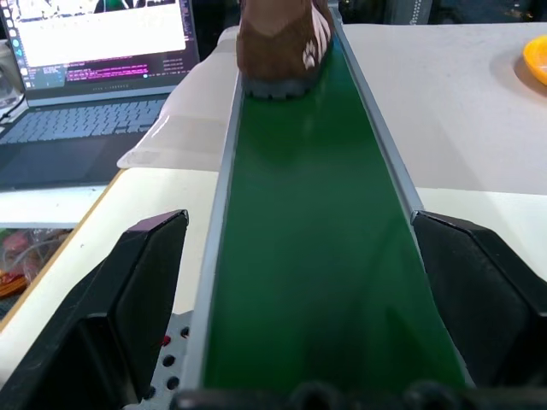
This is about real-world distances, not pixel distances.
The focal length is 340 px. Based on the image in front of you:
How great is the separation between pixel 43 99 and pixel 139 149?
1.236 feet

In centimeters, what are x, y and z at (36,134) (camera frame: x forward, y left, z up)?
(48.5, 34.7, 10.5)

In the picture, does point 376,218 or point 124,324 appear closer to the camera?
point 124,324

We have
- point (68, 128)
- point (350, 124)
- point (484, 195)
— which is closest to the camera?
point (350, 124)

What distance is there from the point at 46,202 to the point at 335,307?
384 mm

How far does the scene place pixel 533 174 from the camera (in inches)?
9.63

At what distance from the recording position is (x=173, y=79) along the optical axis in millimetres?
528

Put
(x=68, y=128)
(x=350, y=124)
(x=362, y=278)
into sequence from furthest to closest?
(x=68, y=128) → (x=350, y=124) → (x=362, y=278)

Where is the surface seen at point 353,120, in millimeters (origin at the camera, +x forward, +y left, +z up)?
(187, -43, 48)

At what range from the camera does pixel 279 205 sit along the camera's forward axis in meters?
0.142

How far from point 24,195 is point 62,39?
0.291 metres

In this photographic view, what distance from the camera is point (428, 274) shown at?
0.306 feet

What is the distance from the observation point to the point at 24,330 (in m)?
0.185

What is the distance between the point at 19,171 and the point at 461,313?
50.3 cm

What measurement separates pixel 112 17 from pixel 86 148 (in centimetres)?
22.7

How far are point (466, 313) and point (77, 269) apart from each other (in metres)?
0.219

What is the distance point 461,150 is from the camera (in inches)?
10.69

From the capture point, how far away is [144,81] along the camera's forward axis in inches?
20.92

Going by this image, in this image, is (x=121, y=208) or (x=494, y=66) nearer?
(x=121, y=208)

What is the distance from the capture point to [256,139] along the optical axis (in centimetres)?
17.8

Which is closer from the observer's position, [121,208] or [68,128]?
[121,208]

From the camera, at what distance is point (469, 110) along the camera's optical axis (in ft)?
1.026

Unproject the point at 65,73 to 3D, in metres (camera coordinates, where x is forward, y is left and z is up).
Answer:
(0.537, 0.338, 0.215)
